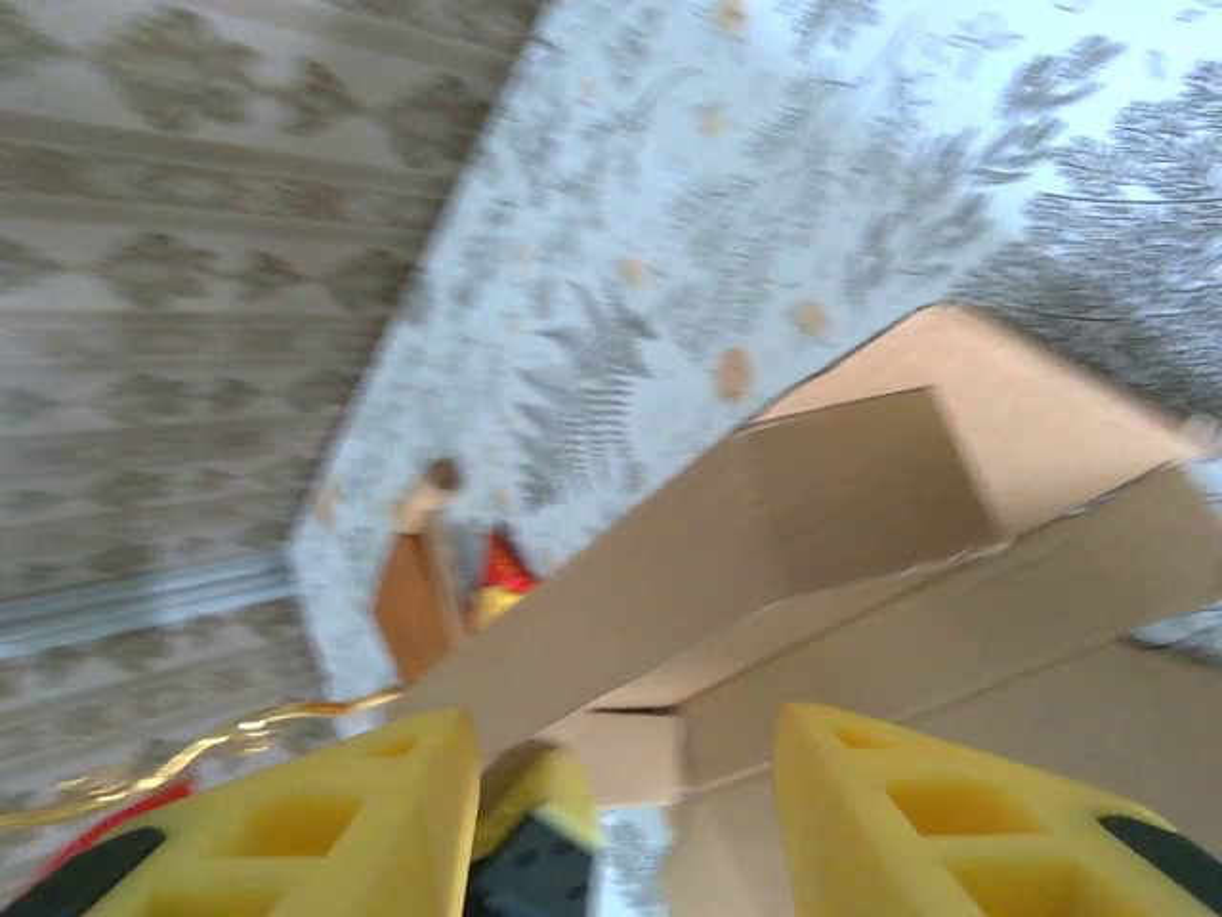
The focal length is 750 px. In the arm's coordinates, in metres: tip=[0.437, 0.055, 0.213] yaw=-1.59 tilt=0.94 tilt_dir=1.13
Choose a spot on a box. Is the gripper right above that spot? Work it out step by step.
Box: at (944, 524)
Spot straight below the gripper: (1134, 535)
Gap right in the image ≈ 0.002 m
Gap up in the image ≈ 0.018 m
Image right, in the arm's axes = (cos(yaw), sin(yaw)) = (cos(-1.59), sin(-1.59)) = (-0.019, -1.000)
Image up, in the arm's axes = (-sin(yaw), cos(yaw)) = (1.000, -0.019)
Move = gap right * image right + gap up * image up = 0.002 * (-0.019, -1.000) + 0.018 * (1.000, -0.019) = (0.018, -0.002) m
New position = tip + move = (0.437, 0.055) + (0.018, -0.002) = (0.455, 0.053) m
Distance to move = sqrt(0.018^2 + (-0.002)^2) = 0.018 m
Lined up (within 0.02 m)? 0.018 < 0.02, so yes
